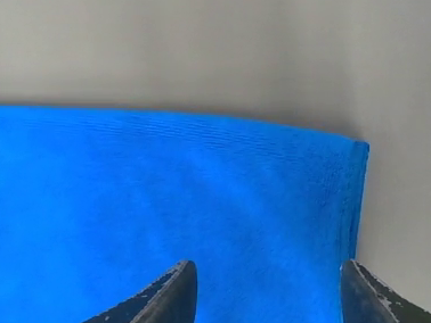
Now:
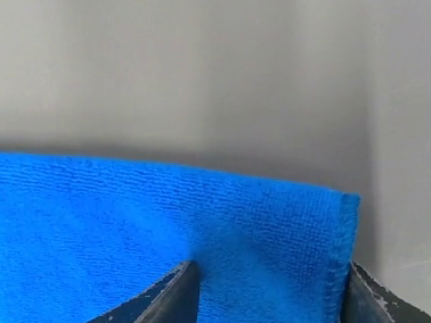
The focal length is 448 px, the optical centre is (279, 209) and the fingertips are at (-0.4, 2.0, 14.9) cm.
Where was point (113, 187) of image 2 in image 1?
[175, 134]
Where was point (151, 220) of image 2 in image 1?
[204, 158]
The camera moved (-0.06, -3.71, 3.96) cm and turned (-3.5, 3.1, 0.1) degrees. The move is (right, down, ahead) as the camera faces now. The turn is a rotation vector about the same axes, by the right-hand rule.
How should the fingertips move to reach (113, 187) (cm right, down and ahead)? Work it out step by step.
Same point in image 1: (175, 134)
Lens distortion: small
With the camera's turn undone = (175, 134) rotated by (3.5, -3.1, -0.1) degrees = (147, 104)
Disparity in y = 104 − 187 = -83 px
Pixels from centre = 104 − 209 = -105 px
Depth = (focal length × move down − pixels from centre × move ahead) / disparity = (448 × (-3.71) − (-105) × 3.96) / (-83) = (-1662.08 − (-415.8)) / (-83) = -1246.28 / (-83) = 15.0 cm
Right of the camera = (x − centre x) × depth / focal length = (113 − 279) × 15.0 / 448 = -5.6 cm
Down from the camera = (y − centre y) × depth / focal length = (187 − 209) × 15.0 / 448 = -0.7 cm
Offset = (right, down, depth) − fingertips = (-5.6, -0.7, 15.0) − (-0.4, 2.0, 14.9) = (-5.2, -2.7, 0.1) cm
Is that point where the fingertips would close? no
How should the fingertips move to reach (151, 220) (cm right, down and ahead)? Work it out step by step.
Same point in image 1: (204, 158)
Lens distortion: small
With the camera's turn undone = (204, 158) rotated by (3.5, -3.1, -0.1) degrees = (178, 129)
Disparity in y = 129 − 220 = -91 px
Pixels from centre = 129 − 209 = -80 px
Depth = (focal length × move down − pixels from centre × move ahead) / disparity = (448 × (-3.71) − (-80) × 3.96) / (-91) = (-1662.08 − (-316.8)) / (-91) = -1345.28 / (-91) = 14.8 cm
Right of the camera = (x − centre x) × depth / focal length = (151 − 279) × 14.8 / 448 = -4.2 cm
Down from the camera = (y − centre y) × depth / focal length = (220 − 209) × 14.8 / 448 = 0.4 cm
Offset = (right, down, depth) − fingertips = (-4.2, 0.4, 14.8) − (-0.4, 2.0, 14.9) = (-3.8, -1.6, -0.1) cm
Is that point where the fingertips would close? maybe
